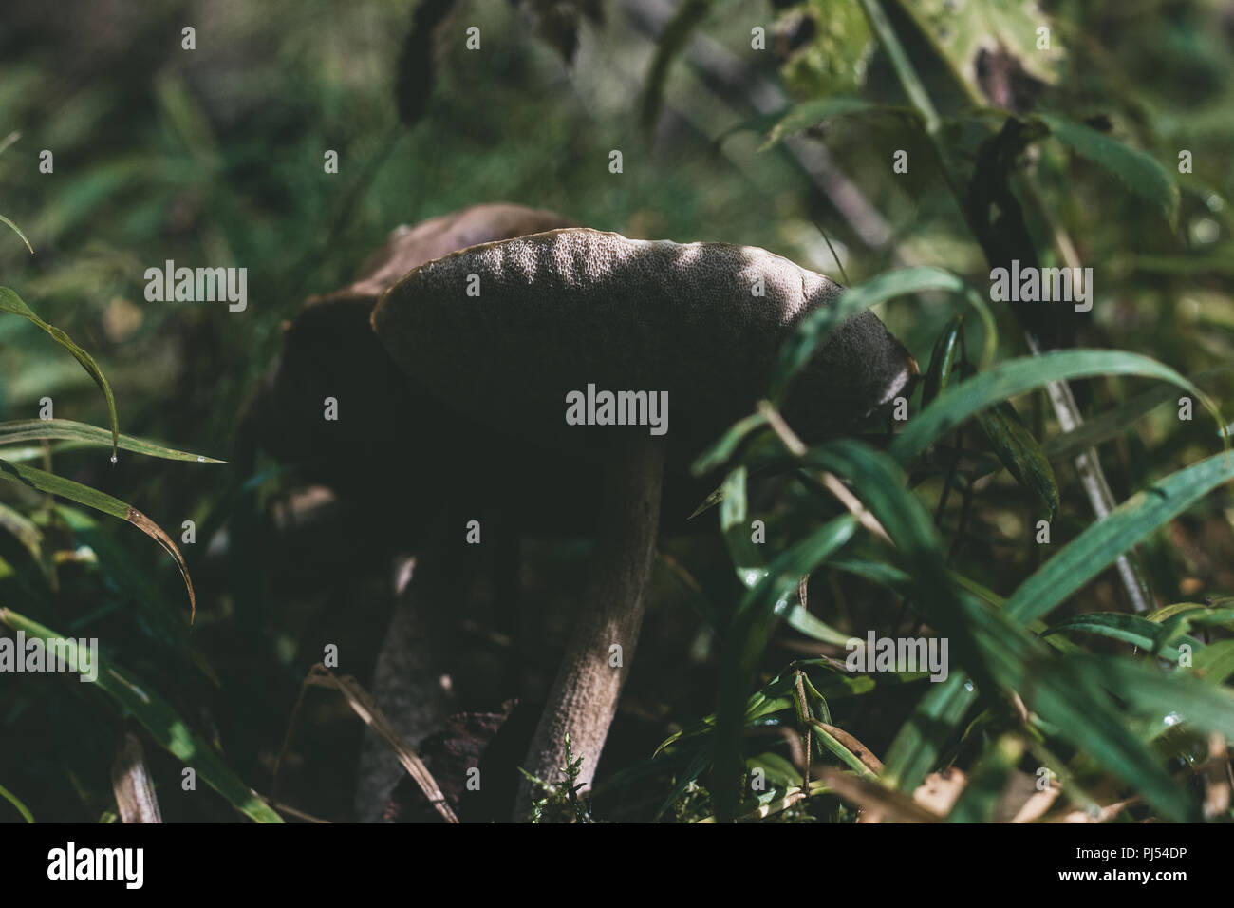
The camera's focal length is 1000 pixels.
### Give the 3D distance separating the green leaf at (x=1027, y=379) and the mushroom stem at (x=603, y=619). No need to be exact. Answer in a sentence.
The distance is about 84 millimeters.

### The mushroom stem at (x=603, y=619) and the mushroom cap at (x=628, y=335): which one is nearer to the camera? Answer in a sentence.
It looks like the mushroom cap is nearer.

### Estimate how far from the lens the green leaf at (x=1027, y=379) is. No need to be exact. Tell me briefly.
About 134 millimeters from the camera.

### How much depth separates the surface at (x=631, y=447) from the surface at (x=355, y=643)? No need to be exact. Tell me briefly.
Around 65 millimeters, I think.

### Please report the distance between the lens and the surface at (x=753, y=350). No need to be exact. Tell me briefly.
Maybe 156 millimeters.

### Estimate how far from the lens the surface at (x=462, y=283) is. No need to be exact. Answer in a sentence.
The depth is 149 millimeters.

